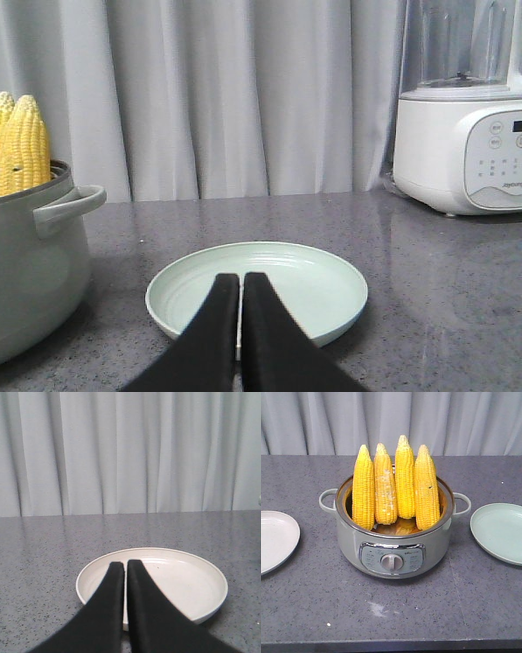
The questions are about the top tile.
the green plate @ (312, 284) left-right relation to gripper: Right
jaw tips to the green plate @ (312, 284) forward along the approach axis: 26.4 cm
